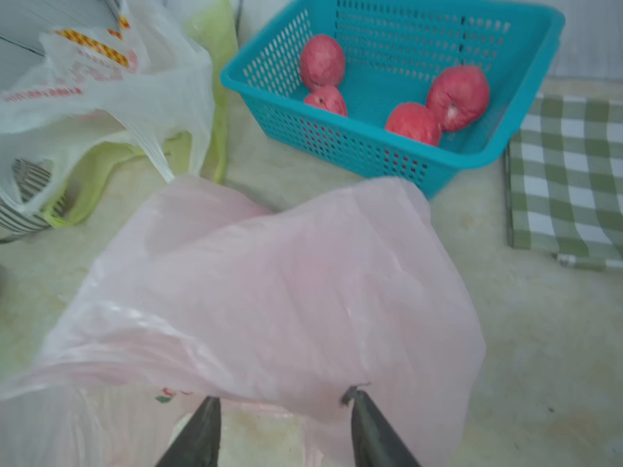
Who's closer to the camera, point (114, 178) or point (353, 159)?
Point (353, 159).

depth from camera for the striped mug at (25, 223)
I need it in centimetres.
35 cm.

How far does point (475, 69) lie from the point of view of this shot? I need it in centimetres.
35 cm.

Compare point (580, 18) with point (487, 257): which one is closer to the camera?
Point (487, 257).

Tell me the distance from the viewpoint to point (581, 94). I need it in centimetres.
41 cm.

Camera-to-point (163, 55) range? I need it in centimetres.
40 cm.

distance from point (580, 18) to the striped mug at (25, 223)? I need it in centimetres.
81 cm.

